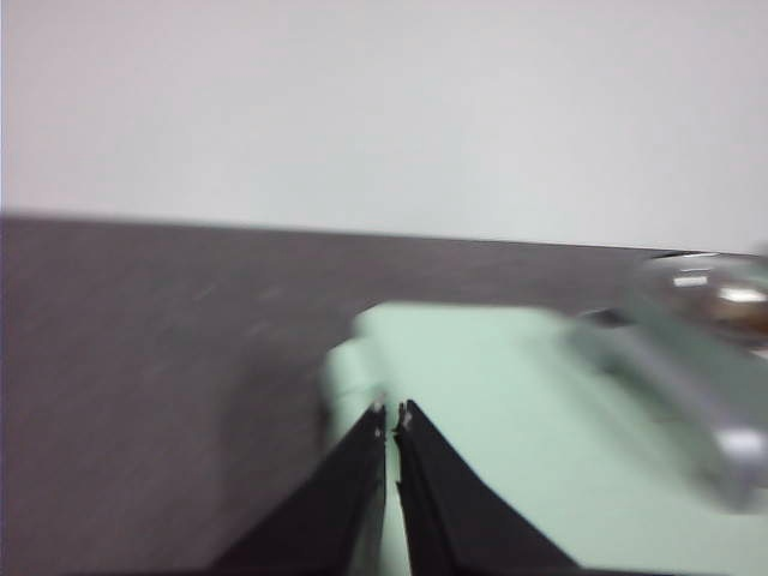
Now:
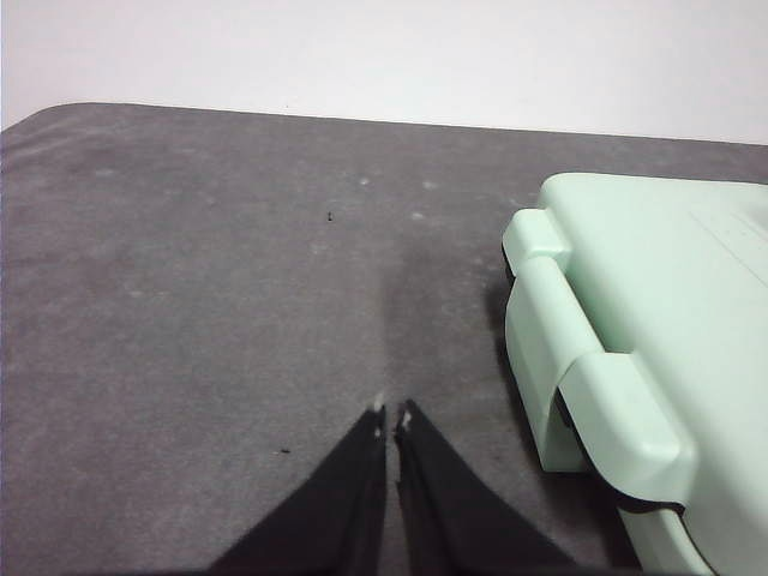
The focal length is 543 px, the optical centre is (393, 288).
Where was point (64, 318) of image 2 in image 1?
out of view
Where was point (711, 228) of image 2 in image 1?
[488, 356]
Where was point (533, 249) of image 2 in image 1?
[344, 386]
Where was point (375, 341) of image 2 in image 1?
[208, 473]
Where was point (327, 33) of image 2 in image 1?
[163, 145]
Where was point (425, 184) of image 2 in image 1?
[264, 294]
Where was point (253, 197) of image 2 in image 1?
[82, 318]
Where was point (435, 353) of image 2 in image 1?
[267, 479]
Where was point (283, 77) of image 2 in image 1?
[118, 184]
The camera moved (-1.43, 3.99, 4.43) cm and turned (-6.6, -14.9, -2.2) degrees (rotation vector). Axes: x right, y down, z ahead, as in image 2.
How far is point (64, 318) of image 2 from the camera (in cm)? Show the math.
Same point in image 1: out of view, so can't triangulate
Estimated depth ≈ 31.7 cm
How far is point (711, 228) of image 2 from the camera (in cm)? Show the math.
Same point in image 1: (488, 356)
Lens distortion: small
With the camera's turn undone = (488, 356) rotated by (6.6, 14.9, 2.2) degrees = (641, 303)
Disparity in y = 303 − 228 = 75 px
Pixels from centre = 303 − 288 = 15 px
Depth = (focal length × move down − pixels from centre × move ahead) / disparity = (543 × 3.99 − 15 × 4.43) / 75 = (2166.57 − 66.45) / 75 = 2100.12 / 75 = 28.0 cm
